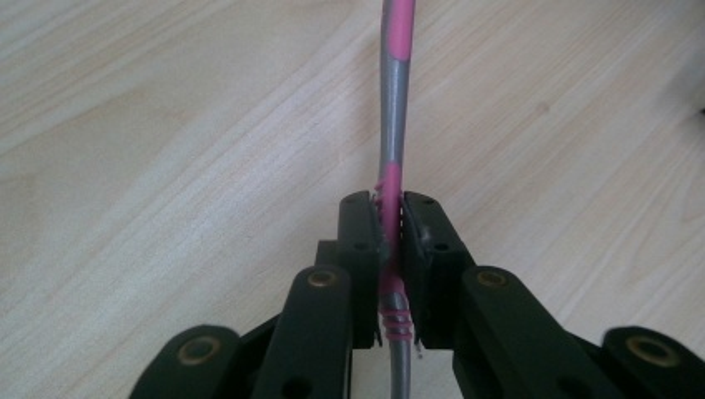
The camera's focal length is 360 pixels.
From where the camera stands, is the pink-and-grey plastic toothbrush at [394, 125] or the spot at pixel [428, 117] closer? the pink-and-grey plastic toothbrush at [394, 125]
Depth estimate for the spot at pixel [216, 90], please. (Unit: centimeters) 13.7 centimeters
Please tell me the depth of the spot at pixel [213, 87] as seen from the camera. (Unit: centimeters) 13.7 centimeters
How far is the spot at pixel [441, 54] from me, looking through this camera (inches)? 6.1 inches
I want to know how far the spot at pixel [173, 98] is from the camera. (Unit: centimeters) 13.4 centimeters
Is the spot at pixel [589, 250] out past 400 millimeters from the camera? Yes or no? no
